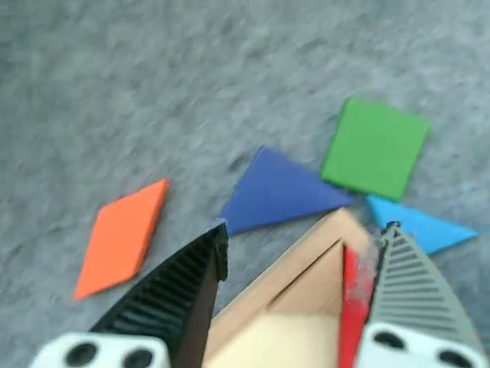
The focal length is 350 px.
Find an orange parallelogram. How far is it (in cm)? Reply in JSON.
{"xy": [123, 238], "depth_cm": 15.9}
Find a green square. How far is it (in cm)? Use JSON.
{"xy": [375, 148], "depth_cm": 14.1}
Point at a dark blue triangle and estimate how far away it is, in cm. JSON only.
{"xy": [279, 192], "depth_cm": 14.9}
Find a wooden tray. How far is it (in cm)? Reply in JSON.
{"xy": [302, 264], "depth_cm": 15.5}
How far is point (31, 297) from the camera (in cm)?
17.8
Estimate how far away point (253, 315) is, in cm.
16.3
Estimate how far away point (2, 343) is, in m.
0.184
